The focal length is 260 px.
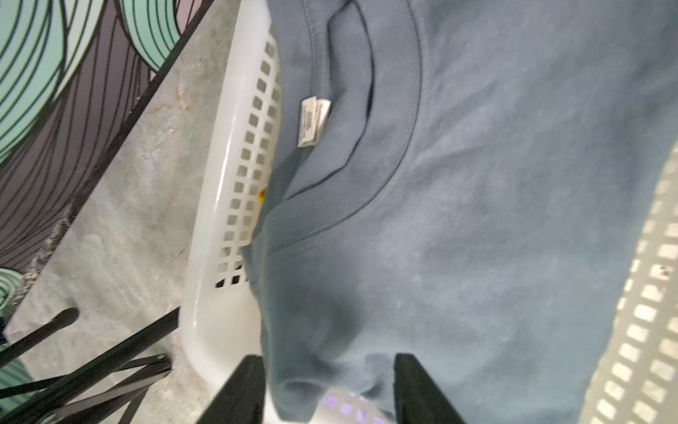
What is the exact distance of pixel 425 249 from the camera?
12.1 cm

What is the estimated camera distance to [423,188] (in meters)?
0.12

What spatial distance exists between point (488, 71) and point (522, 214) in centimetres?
5.9

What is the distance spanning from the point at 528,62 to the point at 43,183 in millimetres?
461

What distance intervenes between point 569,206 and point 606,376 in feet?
0.29

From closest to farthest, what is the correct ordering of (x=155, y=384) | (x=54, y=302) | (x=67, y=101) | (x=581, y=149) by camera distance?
(x=581, y=149)
(x=67, y=101)
(x=155, y=384)
(x=54, y=302)

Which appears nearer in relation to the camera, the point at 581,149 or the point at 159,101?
the point at 581,149

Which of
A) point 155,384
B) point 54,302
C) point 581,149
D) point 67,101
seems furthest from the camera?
point 54,302

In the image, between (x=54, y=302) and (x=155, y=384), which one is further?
(x=54, y=302)

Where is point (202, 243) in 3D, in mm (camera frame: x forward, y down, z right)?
(163, 19, -86)

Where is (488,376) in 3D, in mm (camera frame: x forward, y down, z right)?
(127, 73, 71)

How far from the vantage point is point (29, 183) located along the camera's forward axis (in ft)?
0.94

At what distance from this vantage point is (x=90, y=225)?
32.5 cm

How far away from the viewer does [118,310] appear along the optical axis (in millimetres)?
315

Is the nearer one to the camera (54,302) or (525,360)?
(525,360)

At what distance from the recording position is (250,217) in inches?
7.50

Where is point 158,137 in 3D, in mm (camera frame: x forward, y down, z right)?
(298, -80, -208)

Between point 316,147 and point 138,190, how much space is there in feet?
0.94

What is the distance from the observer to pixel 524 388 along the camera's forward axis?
0.13m

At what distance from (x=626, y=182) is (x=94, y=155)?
0.47 metres

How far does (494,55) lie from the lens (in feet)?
0.38

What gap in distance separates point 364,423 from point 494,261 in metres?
0.11

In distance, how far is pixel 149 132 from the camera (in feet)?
0.99
